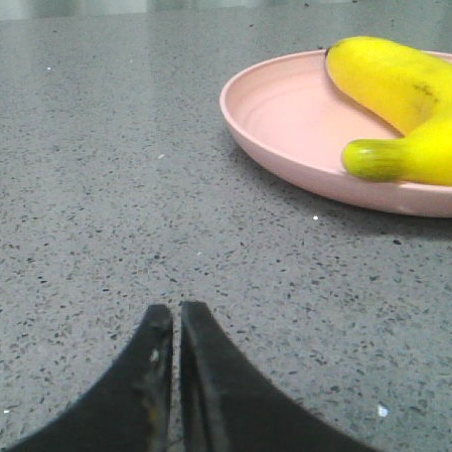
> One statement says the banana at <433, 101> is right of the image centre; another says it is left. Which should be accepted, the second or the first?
the first
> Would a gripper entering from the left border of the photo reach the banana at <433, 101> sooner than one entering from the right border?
no
